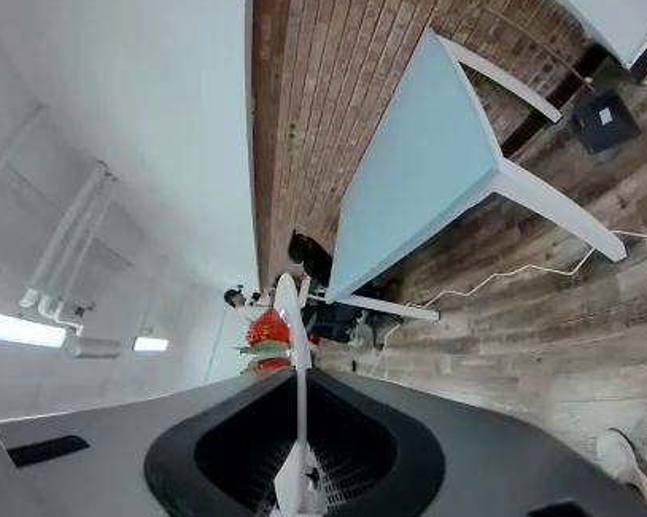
- Where along the depth axis is the point at [212, 207], counting from the camera? (in m)
- Approximately 1.93 m
- Depth to the point at [174, 266], please. (in m)
- Approximately 3.83 m
- I need to know: is the point at [439, 121] nearer the camera than the point at [267, 167] is?
- Yes
- distance camera the point at [189, 298]
(in m)
- Approximately 4.45 m
- Please tell me the depth of the point at [269, 124] as seen from the camera. (in m)
- Approximately 1.24 m
- depth of the point at [352, 279]
(in m)
- Approximately 1.04 m
- Tell me how far it is between the point at [439, 121] and the point at [267, 167]. (in m)
- Approximately 1.28 m
